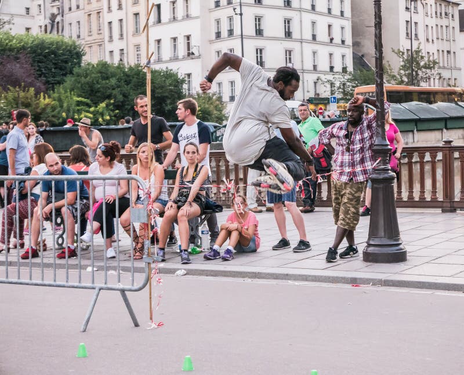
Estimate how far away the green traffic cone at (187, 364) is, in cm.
508.6
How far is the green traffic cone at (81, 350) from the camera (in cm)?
556.6
